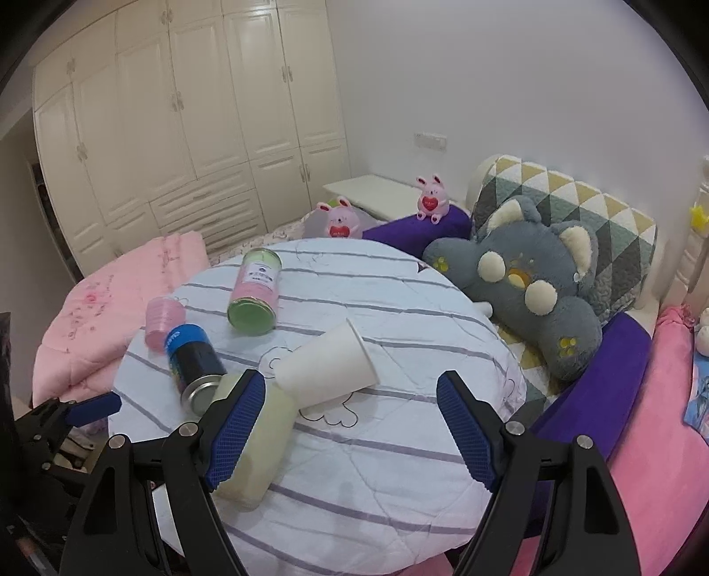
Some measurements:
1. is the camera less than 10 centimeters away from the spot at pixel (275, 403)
No
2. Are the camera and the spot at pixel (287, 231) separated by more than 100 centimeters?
Yes
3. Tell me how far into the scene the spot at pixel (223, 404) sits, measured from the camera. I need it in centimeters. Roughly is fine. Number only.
9
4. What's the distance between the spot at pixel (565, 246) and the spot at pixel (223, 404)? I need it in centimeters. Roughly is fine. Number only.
80
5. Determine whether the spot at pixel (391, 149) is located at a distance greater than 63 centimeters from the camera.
Yes
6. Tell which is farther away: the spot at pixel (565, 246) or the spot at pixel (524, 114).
spot at pixel (524, 114)
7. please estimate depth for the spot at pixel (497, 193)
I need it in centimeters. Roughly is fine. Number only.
80
